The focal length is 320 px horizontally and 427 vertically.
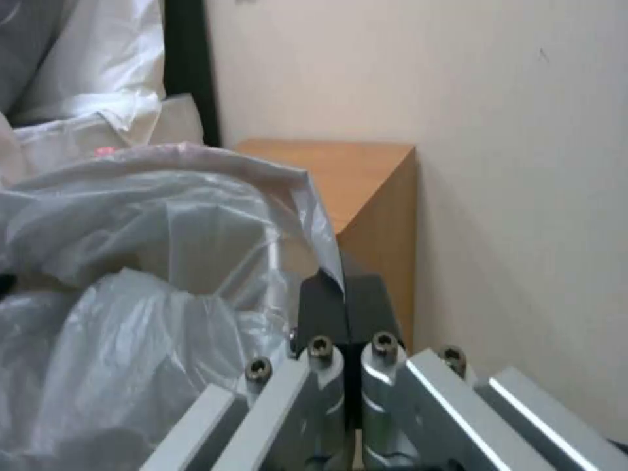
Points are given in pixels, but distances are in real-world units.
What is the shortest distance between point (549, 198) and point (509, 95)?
144 millimetres

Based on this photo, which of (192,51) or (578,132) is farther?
(192,51)

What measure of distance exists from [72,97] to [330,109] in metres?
0.485

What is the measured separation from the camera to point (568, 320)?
555 mm

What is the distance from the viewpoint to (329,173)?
485mm

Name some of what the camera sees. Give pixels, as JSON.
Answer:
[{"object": "bag", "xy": [131, 261]}]

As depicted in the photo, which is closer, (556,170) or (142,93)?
(556,170)

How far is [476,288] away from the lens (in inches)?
24.30

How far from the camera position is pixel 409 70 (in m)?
0.558

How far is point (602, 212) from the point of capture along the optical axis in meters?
0.484

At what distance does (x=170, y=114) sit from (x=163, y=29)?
4.95 inches

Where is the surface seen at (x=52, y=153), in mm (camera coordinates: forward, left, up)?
(487, 408, 97)

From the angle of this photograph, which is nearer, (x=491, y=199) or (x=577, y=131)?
(x=577, y=131)

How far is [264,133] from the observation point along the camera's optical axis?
2.441ft

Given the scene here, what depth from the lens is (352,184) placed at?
438mm

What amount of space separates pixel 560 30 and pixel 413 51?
8.10 inches

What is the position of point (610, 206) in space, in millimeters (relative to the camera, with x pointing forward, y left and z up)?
(477, -450, 34)

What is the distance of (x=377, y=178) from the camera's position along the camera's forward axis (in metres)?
0.450
